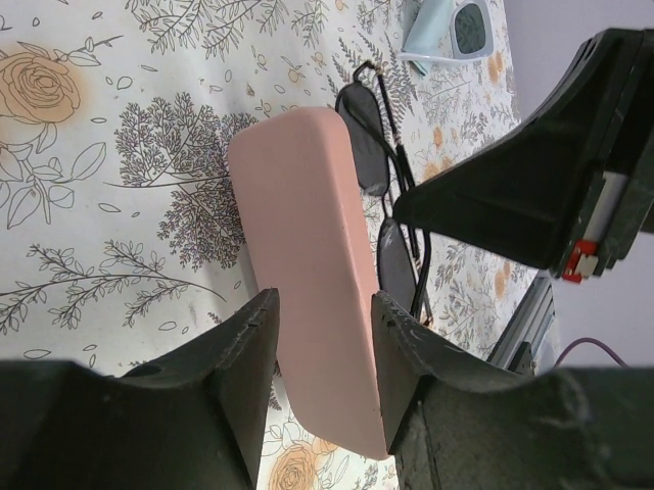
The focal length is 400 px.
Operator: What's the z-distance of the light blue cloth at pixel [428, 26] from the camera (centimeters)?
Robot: 38.5 cm from the camera.
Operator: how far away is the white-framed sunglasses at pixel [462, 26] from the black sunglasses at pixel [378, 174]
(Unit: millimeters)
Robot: My estimate is 340 mm.
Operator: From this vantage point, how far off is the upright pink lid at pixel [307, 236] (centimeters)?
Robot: The camera is 17.1 cm from the upright pink lid at pixel [307, 236].
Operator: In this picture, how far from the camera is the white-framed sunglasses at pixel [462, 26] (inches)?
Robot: I'd estimate 17.6 in.
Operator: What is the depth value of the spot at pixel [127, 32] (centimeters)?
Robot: Close to 17.8 cm.
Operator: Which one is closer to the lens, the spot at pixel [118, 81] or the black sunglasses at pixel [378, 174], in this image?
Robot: Looks like the spot at pixel [118, 81].
